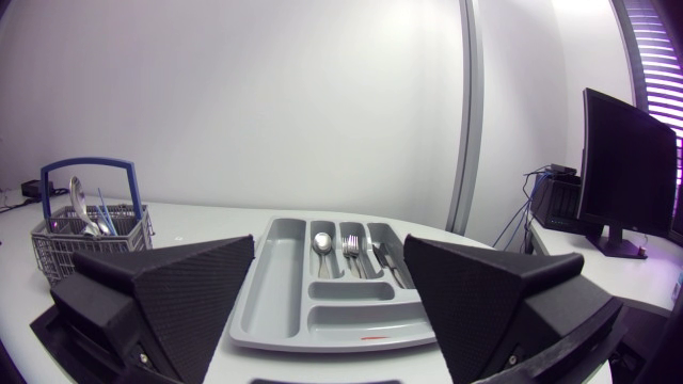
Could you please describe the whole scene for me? A grey cutlery tray holding some metal cutlery sits on a white table between the two dark jaws of a gripper. To the left is a grey basket with a blue handle and some utensils inside. On the right, a black monitor stands on another white surface near a window with blinds.
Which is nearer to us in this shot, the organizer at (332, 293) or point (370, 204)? From the camera's viewpoint, the closer of the organizer at (332, 293) and point (370, 204) is the organizer at (332, 293).
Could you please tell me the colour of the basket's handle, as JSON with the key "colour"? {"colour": "blue"}
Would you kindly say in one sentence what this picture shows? The picture shows a gripper's view of a white table with a cutlery tray in the middle, a utensil basket on the left and a monitor off to the right.
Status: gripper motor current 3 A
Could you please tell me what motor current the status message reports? It reports 3 A.
